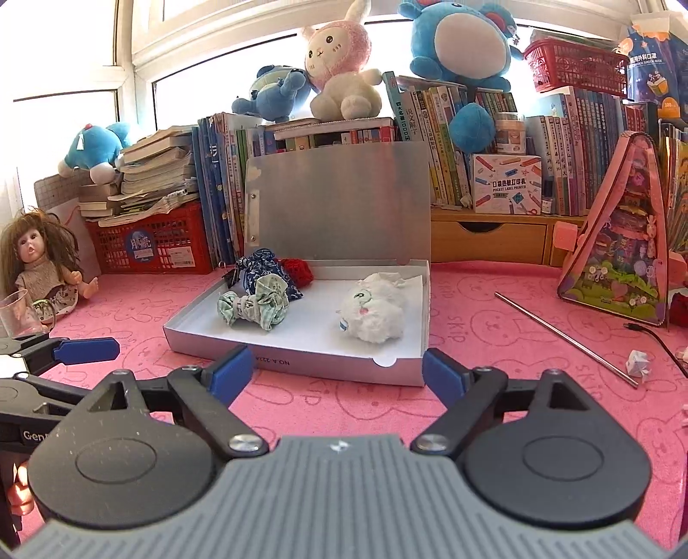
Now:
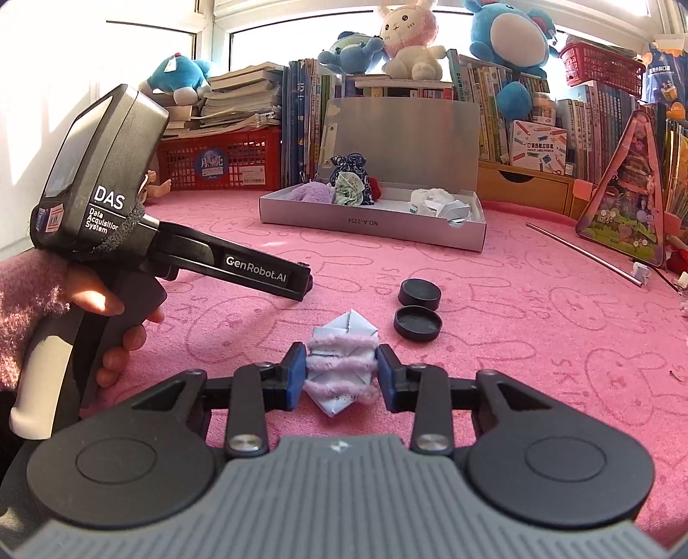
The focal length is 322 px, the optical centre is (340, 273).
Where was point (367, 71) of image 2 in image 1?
[290, 114]
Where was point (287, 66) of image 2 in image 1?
[196, 125]
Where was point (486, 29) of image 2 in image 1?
[429, 38]
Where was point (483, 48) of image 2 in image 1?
[426, 64]
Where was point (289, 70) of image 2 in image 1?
[199, 131]
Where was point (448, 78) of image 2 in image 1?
[387, 110]
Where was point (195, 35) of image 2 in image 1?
[115, 91]
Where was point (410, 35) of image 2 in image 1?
[337, 60]
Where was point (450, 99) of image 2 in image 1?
[390, 141]
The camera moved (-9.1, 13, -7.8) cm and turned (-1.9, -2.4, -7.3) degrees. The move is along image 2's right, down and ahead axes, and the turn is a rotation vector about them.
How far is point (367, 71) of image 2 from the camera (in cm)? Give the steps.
Match in image 1: (290, 114)
Lens distortion: too large to triangulate
Estimated depth ≈ 62.8 cm
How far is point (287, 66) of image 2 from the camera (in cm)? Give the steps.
Match in image 1: (196, 125)
Lens distortion: too large to triangulate
Estimated depth ≈ 58.4 cm
